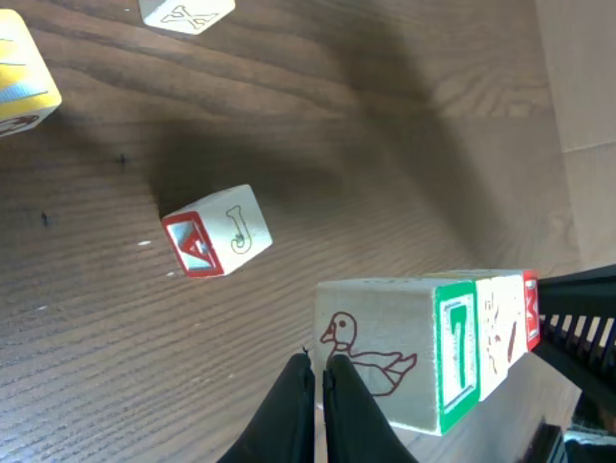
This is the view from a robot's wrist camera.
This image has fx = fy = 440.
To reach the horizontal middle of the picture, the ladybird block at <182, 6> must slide right.
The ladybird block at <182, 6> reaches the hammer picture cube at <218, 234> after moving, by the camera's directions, 2 centimeters to the right, 10 centimeters down and 1 centimeter back.
